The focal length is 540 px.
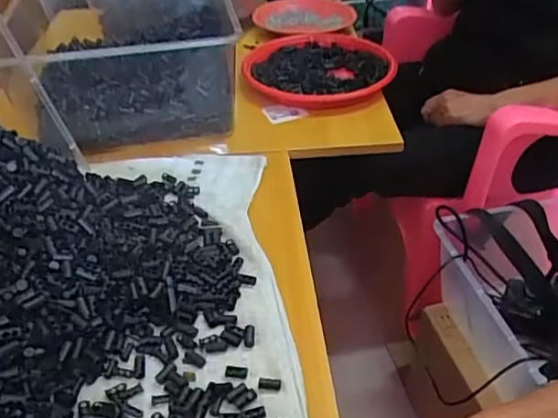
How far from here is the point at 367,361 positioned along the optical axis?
3.421 ft

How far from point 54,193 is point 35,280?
0.325 ft

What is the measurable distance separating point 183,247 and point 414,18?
30.18 inches

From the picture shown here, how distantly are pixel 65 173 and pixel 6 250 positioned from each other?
10.8 cm

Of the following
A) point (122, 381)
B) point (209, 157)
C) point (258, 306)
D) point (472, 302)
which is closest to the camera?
point (122, 381)

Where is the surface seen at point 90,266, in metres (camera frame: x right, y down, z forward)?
(-0.169, 0.052, 0.503)

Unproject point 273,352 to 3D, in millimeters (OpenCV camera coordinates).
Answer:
(-5, 123, 466)

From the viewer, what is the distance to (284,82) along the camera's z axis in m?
0.837

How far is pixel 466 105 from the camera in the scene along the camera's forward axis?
865 millimetres

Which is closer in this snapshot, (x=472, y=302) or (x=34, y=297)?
(x=34, y=297)

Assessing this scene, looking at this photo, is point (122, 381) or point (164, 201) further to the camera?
point (164, 201)

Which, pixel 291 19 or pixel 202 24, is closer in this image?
pixel 202 24

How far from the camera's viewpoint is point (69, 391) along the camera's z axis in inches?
17.55

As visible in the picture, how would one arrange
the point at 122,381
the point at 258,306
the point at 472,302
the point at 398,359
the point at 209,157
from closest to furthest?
the point at 122,381 < the point at 258,306 < the point at 209,157 < the point at 472,302 < the point at 398,359

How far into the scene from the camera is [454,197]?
912mm

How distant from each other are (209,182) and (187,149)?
86mm

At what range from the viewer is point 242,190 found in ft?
2.102

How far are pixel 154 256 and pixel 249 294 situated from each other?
0.098 meters

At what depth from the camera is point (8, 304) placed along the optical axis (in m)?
0.457

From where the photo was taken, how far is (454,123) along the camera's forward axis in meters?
0.868

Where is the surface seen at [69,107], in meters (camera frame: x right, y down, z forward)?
(-0.261, -0.127, 0.698)

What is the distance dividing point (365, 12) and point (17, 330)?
3.786 feet

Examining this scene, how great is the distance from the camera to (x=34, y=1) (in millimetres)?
859
